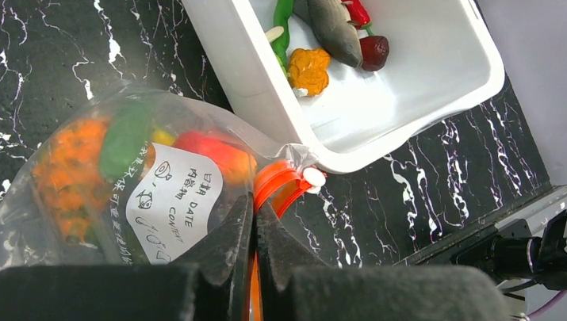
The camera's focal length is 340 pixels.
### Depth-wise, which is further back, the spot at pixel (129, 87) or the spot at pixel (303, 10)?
spot at pixel (303, 10)

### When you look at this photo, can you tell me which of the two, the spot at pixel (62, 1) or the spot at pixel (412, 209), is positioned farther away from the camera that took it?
spot at pixel (412, 209)

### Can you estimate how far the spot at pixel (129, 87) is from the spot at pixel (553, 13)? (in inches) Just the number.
30.1

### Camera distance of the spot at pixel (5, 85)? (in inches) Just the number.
11.9

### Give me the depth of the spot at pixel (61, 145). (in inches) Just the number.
11.5

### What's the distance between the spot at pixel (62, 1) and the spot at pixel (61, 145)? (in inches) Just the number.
6.6

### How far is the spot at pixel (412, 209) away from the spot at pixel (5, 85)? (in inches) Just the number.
20.3

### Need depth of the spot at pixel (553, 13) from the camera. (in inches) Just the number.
26.4

